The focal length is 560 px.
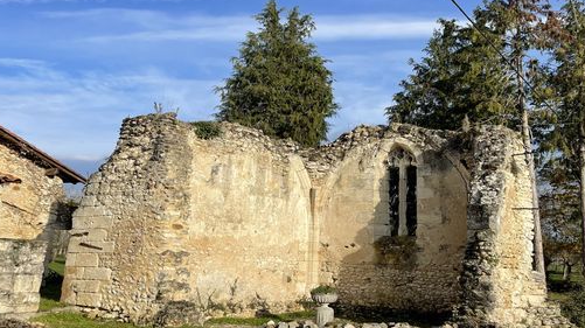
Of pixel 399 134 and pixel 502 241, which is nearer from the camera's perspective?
pixel 502 241

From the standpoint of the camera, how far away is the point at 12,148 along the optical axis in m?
16.8

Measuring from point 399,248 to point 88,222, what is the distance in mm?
9808

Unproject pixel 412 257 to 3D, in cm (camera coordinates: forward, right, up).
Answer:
(1851, 391, -304)

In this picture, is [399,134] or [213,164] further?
[399,134]

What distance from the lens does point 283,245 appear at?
60.9 ft

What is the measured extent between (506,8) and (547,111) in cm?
439

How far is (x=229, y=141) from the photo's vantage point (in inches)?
657

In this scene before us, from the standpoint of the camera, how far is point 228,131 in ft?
54.7

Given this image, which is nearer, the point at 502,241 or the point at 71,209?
the point at 502,241

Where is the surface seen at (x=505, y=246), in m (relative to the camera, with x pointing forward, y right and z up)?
(15.67, 5.85, -2.28)

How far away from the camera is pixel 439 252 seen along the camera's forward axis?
18182 millimetres

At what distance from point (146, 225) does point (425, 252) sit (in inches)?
354

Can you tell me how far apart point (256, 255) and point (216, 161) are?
324 centimetres

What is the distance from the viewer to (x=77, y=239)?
1547 centimetres

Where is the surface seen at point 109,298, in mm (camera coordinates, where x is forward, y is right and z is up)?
(14664, -4738, -3464)

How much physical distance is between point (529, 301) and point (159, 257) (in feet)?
33.3

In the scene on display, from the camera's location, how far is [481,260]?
14952 millimetres

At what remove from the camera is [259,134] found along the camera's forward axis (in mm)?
17908

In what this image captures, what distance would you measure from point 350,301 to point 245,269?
4334mm

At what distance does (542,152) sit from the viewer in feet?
78.2
